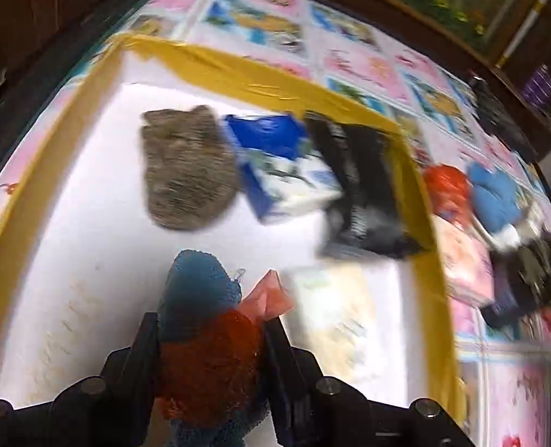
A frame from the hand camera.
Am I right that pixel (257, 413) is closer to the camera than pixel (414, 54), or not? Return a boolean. true
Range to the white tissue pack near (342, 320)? That's 165 mm.
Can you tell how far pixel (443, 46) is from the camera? 1150 mm, roughly.
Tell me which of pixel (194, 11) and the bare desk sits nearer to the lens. I can't find the bare desk in this picture.
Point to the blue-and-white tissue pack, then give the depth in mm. (282, 167), 198 mm
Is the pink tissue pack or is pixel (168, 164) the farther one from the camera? It's the pink tissue pack.
